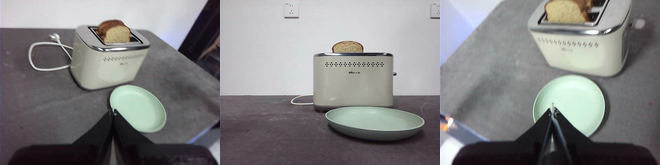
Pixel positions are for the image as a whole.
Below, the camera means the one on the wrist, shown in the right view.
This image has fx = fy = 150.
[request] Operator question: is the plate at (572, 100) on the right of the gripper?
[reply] yes
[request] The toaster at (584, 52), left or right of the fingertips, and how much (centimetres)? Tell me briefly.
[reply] To be in line with the toaster at (584, 52), the fingertips should slide 7.8 cm right.
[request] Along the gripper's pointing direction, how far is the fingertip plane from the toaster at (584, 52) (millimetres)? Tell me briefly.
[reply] Looking down the gripper's axis, the fingertips are behind the toaster at (584, 52) by 261 mm.
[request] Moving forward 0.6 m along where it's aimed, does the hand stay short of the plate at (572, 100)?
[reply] no
